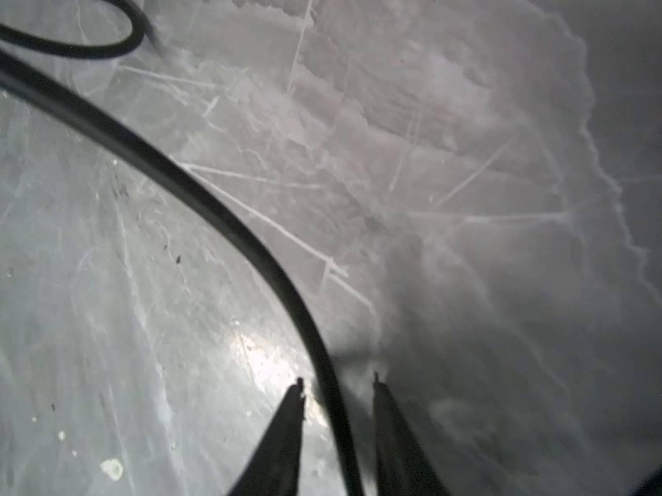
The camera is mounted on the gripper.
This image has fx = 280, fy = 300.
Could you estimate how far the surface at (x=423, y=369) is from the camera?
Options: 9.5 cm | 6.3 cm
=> 9.5 cm
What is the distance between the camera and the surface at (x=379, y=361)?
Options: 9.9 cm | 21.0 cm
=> 9.9 cm
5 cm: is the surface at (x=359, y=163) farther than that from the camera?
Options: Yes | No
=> Yes
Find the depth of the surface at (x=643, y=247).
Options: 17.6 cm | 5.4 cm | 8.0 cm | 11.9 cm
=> 8.0 cm
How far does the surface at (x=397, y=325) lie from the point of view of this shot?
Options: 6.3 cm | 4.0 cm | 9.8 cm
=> 9.8 cm
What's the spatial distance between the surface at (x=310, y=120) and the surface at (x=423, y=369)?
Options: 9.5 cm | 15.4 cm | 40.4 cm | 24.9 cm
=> 9.5 cm
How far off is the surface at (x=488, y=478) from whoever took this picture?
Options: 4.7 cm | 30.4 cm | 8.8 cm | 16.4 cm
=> 8.8 cm
